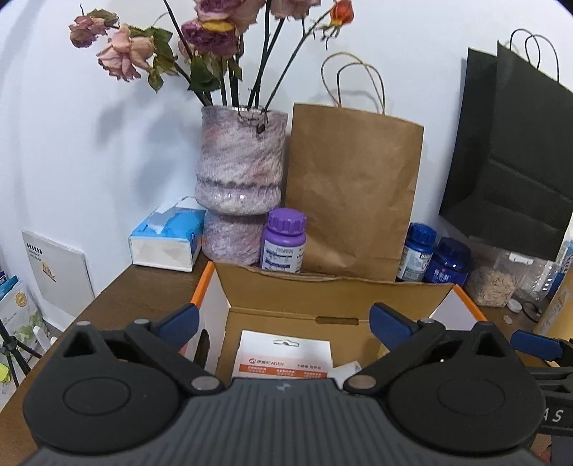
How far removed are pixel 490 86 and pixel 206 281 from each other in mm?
477

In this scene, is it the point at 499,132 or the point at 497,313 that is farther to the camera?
the point at 497,313

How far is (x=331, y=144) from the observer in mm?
367

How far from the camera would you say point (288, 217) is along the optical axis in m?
0.368

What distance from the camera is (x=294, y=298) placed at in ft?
1.044

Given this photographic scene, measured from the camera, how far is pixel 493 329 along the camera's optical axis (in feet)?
0.244

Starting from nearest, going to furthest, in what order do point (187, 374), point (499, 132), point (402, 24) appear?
point (187, 374) → point (499, 132) → point (402, 24)

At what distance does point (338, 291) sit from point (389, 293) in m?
0.068

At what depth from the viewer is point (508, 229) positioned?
318 millimetres

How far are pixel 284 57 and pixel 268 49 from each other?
0.144 metres

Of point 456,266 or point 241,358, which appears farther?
point 456,266

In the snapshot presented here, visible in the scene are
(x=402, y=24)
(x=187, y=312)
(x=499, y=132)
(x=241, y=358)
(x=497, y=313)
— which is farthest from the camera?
(x=497, y=313)

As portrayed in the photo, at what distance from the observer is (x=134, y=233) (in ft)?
1.180

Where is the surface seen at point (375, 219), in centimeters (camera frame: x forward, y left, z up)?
(38.5, -13.5, 2.9)

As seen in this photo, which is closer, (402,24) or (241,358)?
(241,358)

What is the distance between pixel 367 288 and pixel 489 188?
24.3cm

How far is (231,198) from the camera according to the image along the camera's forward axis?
35.2cm

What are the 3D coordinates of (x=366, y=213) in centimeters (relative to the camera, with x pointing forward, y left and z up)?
(38.4, -12.2, 3.8)

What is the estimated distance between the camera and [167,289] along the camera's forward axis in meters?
0.342

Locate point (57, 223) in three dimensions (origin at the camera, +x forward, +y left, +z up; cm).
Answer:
(59.5, 69.4, 4.9)

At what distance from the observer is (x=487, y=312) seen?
1.237ft

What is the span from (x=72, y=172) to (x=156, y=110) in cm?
32.0

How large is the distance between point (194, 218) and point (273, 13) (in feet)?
1.087
